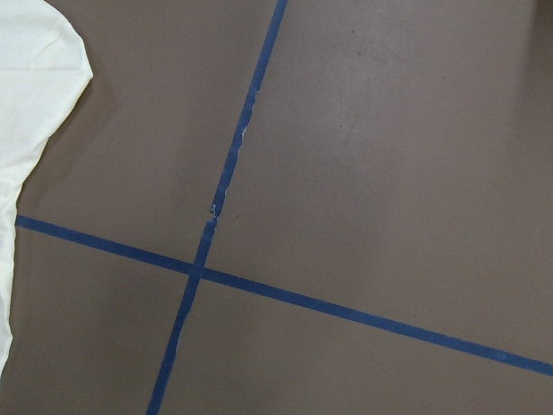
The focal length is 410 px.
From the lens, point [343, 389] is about 35.8 centimetres away.
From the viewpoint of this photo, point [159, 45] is 40.1 centimetres away.
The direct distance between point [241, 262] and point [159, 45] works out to 22.3 centimetres.
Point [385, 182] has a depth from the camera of 38.7 centimetres.
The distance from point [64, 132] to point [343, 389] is 34.3 centimetres.
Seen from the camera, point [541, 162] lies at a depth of 39.6 centimetres.
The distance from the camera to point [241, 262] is 37.1 centimetres.
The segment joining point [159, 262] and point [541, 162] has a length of 37.0 centimetres.
